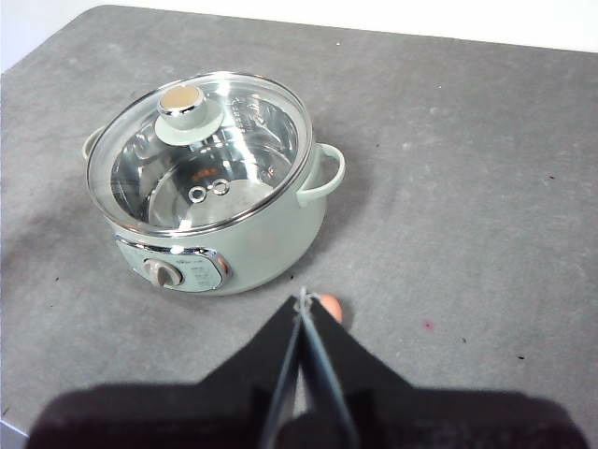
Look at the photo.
1. How far does the hand need to go straight ahead to be even with the lid?
400 mm
2. To grab the pot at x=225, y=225, do I steer left or right?
Left
3. How far must I translate sideways so my jaws align with the lid?
Left by 127 mm
